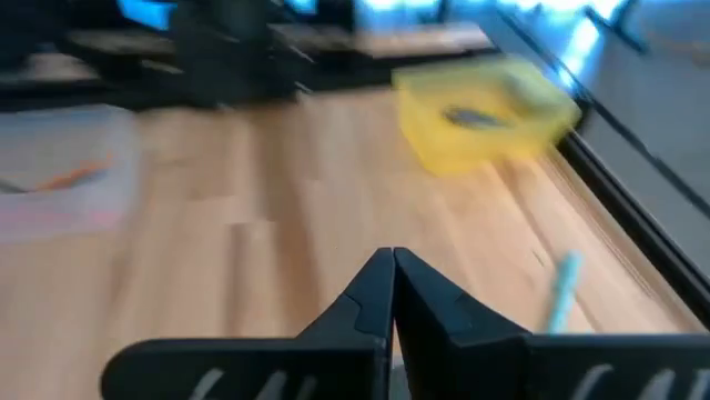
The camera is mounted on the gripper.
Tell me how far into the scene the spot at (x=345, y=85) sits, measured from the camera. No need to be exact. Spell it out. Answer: fifty-four centimetres
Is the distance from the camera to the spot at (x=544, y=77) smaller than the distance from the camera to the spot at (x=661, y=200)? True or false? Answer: true
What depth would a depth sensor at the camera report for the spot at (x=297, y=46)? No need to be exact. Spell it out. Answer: fifty-one centimetres
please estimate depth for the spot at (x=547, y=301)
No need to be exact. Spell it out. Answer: thirty-two centimetres
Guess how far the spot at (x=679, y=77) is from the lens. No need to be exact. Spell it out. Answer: two hundred twenty-five centimetres
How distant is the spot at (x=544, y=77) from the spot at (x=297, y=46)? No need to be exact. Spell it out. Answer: thirty-four centimetres
